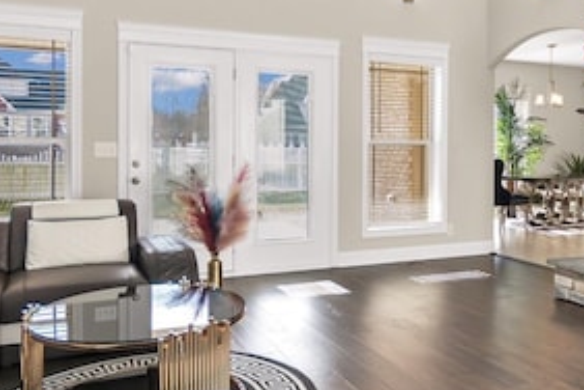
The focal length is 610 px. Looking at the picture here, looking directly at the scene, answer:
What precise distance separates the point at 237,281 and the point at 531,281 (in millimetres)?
2663

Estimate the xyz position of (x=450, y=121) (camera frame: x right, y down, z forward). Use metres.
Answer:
(1.75, -0.81, 6.52)

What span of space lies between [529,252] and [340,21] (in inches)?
132

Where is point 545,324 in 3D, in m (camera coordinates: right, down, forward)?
(1.76, 0.89, 4.13)

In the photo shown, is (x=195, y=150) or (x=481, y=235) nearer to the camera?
(x=195, y=150)

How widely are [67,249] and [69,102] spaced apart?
1.54m

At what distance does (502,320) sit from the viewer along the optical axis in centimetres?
426

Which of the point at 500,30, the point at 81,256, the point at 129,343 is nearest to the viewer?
the point at 129,343

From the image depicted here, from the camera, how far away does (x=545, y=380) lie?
3.17m

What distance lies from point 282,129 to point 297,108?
0.83ft

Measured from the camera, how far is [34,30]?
5095mm

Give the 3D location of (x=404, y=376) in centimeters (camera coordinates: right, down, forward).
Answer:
(62, 96, 329)

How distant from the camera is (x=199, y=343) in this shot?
273cm

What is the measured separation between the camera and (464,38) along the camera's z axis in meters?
6.49

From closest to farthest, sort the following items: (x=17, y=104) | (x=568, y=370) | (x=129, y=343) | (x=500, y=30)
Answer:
(x=129, y=343)
(x=568, y=370)
(x=17, y=104)
(x=500, y=30)

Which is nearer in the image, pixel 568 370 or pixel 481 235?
pixel 568 370

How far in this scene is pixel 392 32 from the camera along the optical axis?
6.21 m

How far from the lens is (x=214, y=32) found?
5568 mm

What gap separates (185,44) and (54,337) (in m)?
3.42

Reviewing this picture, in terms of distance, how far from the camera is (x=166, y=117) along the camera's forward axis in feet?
18.2

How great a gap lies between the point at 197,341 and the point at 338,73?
390 centimetres

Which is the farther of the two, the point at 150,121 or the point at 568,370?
the point at 150,121

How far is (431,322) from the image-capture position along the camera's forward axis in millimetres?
4264
